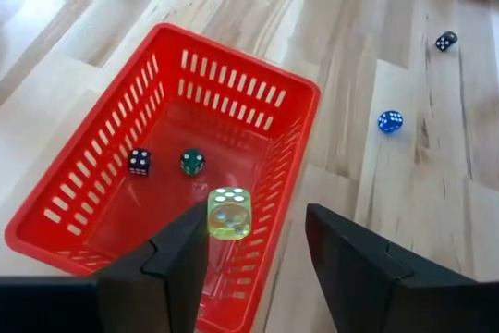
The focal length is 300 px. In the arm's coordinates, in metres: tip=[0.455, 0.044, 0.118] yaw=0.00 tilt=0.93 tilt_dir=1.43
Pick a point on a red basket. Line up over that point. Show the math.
Red basket: pixel (164, 147)
Where the gripper would land: (221, 278)
Gap right in the picture ≈ -0.044 m
Gap up in the picture ≈ 0.088 m
Picture right, in the arm's axes = (cos(yaw), sin(yaw)) = (cos(0.00), sin(0.00)) = (1.000, 0.000)
Picture up, in the arm's axes = (-sin(yaw), cos(yaw)) = (0.000, 1.000)
Move = gap right × picture right + gap up × picture up = -0.044 × (1.000, 0.000) + 0.088 × (0.000, 1.000) = (-0.044, 0.088) m
Goal = tip + move = (0.455, 0.044) + (-0.044, 0.088) = (0.411, 0.132) m
Distance to move = √((-0.044)² + 0.088²) = 0.098 m
Lined up to begin with (within 0.02 m)? 0.098 ≥ 0.02, so no
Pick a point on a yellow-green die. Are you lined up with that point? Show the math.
Yellow-green die: pixel (229, 212)
Where the gripper would land: (221, 278)
Gap right in the picture ≈ -0.013 m (measured parallel to the ground, though from here the point appears right of the landing spot)
Gap up in the picture ≈ -0.002 m
Picture right, in the arm's axes = (cos(yaw), sin(yaw)) = (cos(0.00), sin(0.00)) = (1.000, 0.000)
Picture up, in the arm's axes = (-sin(yaw), cos(yaw)) = (0.000, 1.000)
Move = gap right × picture right + gap up × picture up = -0.013 × (1.000, 0.000) + (-0.002) × (0.000, 1.000) = (-0.013, -0.002) m
Goal = tip + move = (0.455, 0.044) + (-0.013, -0.002) = (0.442, 0.042) m
Distance to move = √((-0.013)² + (-0.002)²) = 0.013 m
Lined up (within 0.02 m)? 0.013 < 0.02, so yes
